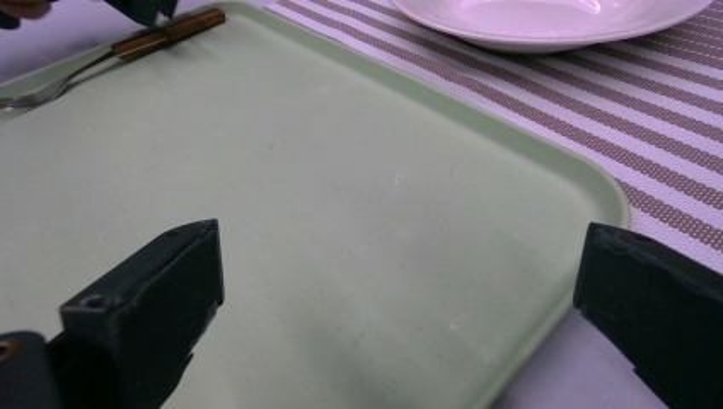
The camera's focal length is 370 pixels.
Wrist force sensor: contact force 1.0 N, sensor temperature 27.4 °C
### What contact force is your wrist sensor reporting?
1.0 N

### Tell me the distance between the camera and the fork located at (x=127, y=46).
approx. 30.8 cm

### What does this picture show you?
A pale green tray lies between dark gripper jaws, with a wooden-handled utensil at its far left and part of a light-coloured dish on a striped mat beyond it.

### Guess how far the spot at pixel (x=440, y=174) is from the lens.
approx. 18.5 cm

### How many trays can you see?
One tray

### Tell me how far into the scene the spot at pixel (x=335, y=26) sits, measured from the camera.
approx. 31.3 cm

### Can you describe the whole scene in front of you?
A large, pale green tray with a raised rim fills most of the view, and a metal utensil with a brown handle rests near its far left edge. Behind it, a shiny, light-coloured dish sits on a mat with brown and whitish stripes. Dark gripper jaws reach in from the left and right, and another dark object shows at the top left.

